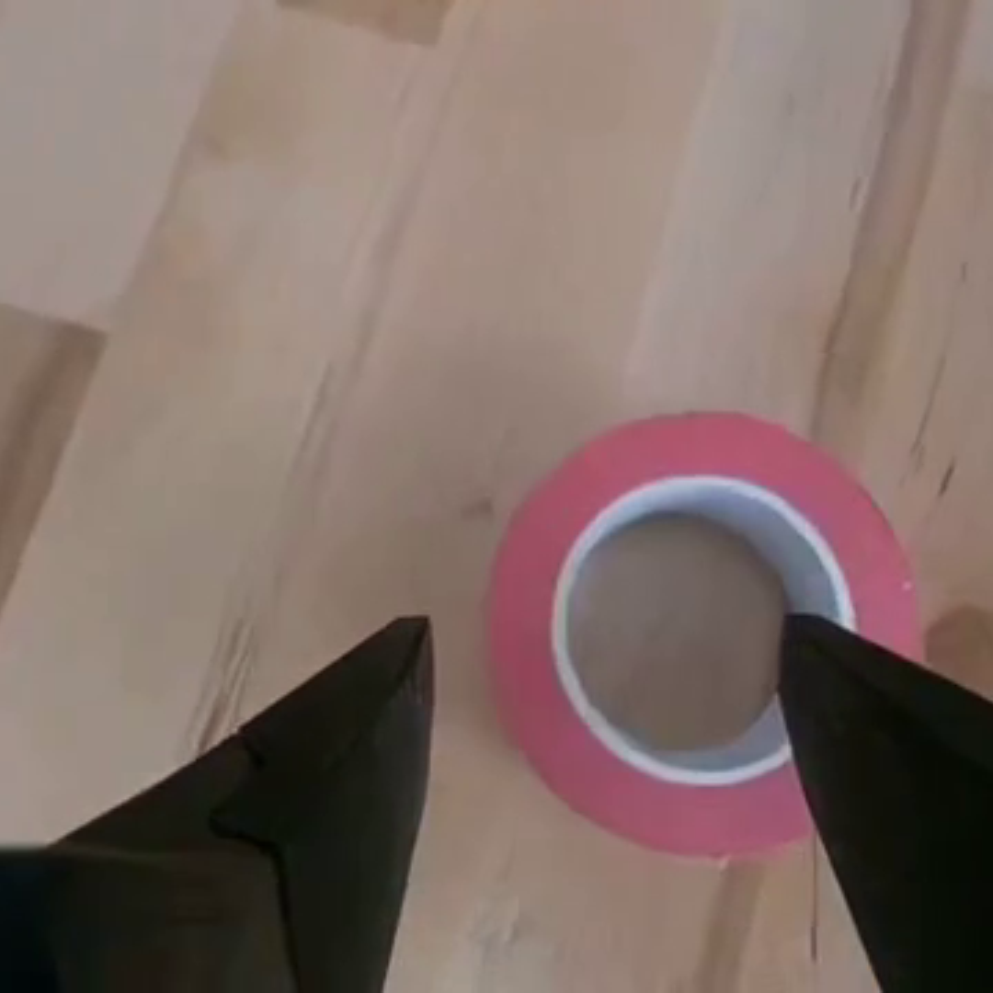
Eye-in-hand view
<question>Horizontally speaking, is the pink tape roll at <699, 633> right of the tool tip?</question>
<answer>yes</answer>
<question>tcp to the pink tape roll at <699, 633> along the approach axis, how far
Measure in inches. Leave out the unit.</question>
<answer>1.4</answer>
